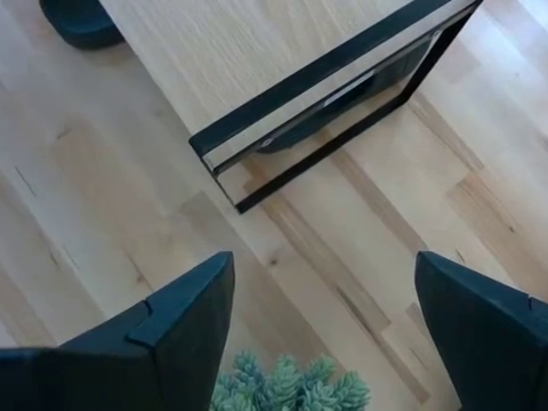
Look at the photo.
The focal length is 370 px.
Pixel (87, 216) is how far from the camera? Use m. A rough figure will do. 0.35 m.
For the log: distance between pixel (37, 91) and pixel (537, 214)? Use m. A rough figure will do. 0.50 m.
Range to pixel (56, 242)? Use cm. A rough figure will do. 35 cm.
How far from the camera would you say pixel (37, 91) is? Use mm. 372 mm.
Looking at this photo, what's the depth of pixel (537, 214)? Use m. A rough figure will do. 0.35 m.
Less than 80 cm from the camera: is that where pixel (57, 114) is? Yes.
